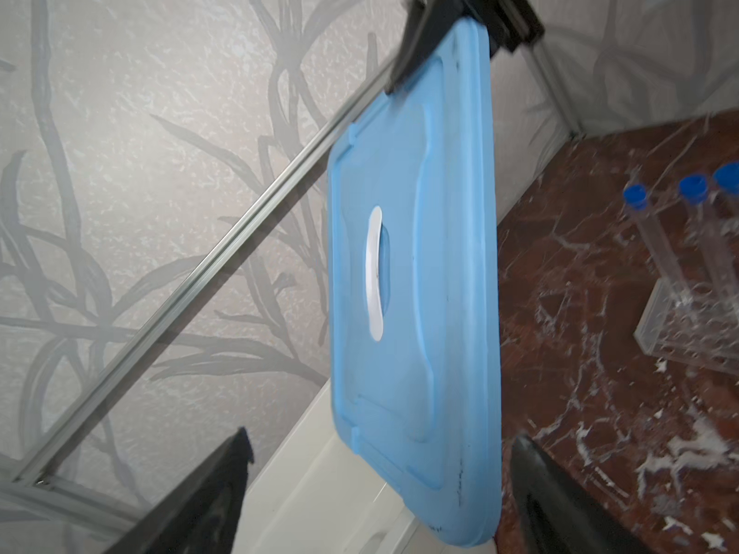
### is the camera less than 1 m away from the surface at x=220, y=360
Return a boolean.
true

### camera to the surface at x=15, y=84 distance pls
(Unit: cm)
44.5 cm

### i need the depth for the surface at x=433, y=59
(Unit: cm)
22.1 cm

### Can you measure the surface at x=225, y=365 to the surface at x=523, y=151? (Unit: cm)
79.0 cm

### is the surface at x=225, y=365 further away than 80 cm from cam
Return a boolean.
false

